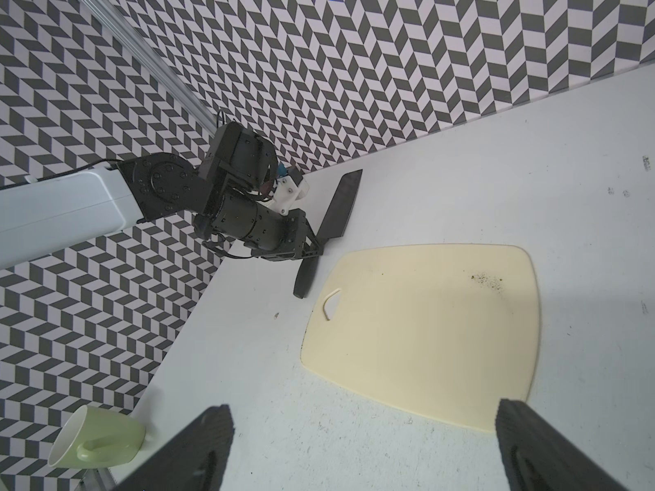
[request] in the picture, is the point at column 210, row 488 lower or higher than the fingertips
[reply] The point at column 210, row 488 is lower in the picture.
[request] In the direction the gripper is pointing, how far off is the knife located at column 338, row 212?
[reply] That'd be 42.6 centimetres.
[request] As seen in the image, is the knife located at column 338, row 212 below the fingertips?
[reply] No.
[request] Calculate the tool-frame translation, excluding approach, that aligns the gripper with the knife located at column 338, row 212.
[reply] In the tool frame, pointing the fingers straight at the knife located at column 338, row 212 calls for a shift of 1.0 centimetres to the right and 8.2 centimetres down.
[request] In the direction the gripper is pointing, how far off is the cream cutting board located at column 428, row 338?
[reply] That'd be 16.7 centimetres.
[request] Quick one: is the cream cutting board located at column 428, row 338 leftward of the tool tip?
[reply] No.
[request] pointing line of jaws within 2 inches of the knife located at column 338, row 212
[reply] No.
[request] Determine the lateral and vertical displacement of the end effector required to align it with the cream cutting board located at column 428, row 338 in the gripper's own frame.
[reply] It's 10.2 centimetres to the right and 12.6 centimetres down in the gripper's frame.
